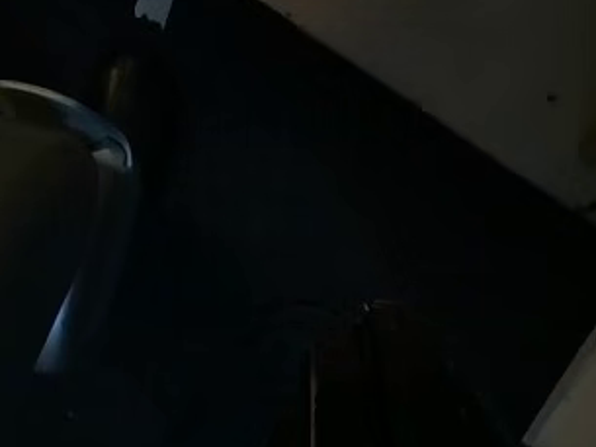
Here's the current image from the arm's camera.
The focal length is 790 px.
Compared with the point at <460, 108>, is the point at <10, 336> closer to the camera? (Y/N)
=> Y.
How far would I have to move to get from the point at <10, 336> to the point at <90, 49> in a straight line in centimetres? Roughly is fine.
=> Around 49 cm.
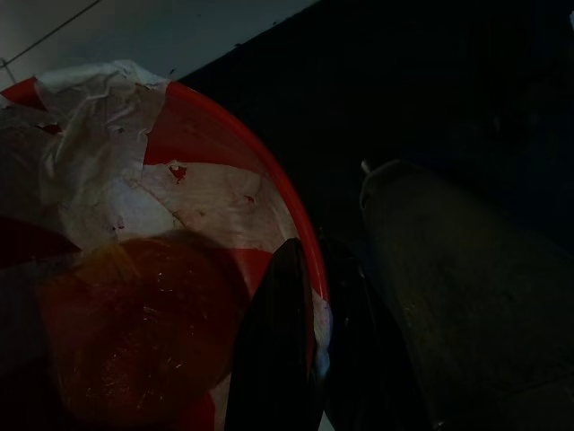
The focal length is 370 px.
How far would I have to move to get from the point at <178, 197> to the point at <196, 391> in a straight line in centimetres? Roughly is fine.
=> Around 7 cm.
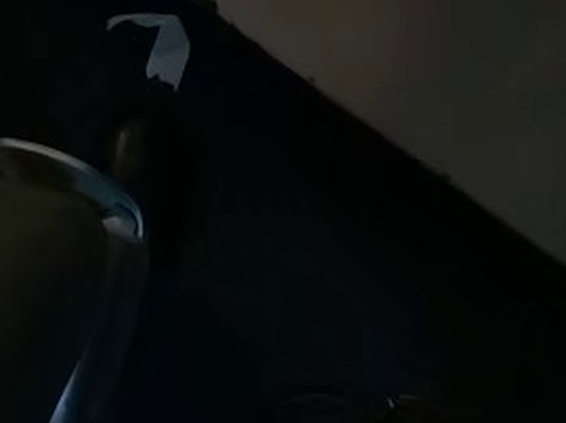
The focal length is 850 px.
How far would I have to move to get from the point at <428, 419> to the point at <468, 72> in a straight line in centimetres? Roughly is fine.
=> Around 54 cm.
